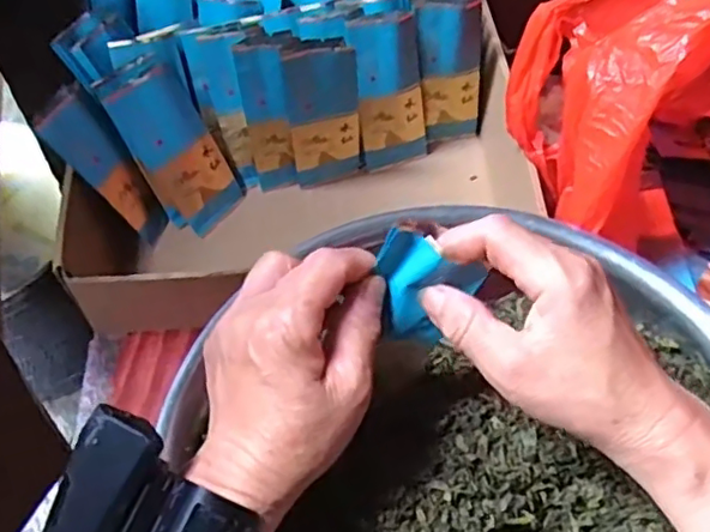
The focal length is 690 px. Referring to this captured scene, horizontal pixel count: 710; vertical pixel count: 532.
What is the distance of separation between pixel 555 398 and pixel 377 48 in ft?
1.091

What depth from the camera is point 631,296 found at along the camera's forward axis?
42.8cm

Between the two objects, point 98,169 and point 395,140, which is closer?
point 98,169

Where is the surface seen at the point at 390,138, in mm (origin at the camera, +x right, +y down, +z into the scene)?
(30, -108, 584)

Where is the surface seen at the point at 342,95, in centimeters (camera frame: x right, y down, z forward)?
(-1.0, -13.1, 53.0)

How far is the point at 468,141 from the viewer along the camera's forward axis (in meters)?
0.609

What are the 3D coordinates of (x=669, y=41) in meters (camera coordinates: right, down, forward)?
(0.174, -0.124, 0.381)

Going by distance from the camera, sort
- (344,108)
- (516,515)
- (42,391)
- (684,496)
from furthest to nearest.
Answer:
(42,391)
(344,108)
(516,515)
(684,496)

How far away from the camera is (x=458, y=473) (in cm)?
37.0

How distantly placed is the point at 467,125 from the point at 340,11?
5.94 inches

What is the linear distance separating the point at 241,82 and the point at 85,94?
111mm

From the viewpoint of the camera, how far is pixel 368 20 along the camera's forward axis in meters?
0.532

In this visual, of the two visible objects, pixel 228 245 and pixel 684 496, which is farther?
pixel 228 245

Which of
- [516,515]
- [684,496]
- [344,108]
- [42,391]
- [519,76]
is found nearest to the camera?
[684,496]

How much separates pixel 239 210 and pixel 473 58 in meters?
0.229

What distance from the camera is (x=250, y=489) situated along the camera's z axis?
0.298m

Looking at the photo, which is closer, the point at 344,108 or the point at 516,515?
the point at 516,515

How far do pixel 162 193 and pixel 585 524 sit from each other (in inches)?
14.81

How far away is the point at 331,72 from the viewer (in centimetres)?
51.2

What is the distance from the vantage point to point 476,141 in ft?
1.996

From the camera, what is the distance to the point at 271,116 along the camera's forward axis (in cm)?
54.0

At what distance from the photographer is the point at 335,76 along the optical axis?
515 mm

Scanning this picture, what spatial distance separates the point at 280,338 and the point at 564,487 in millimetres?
194
